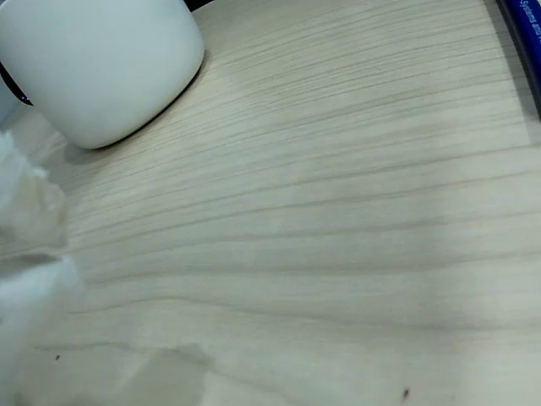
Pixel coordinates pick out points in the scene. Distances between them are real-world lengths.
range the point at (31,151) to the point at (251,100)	196 millimetres.
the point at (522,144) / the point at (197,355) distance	76 millimetres.
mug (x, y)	(101,58)
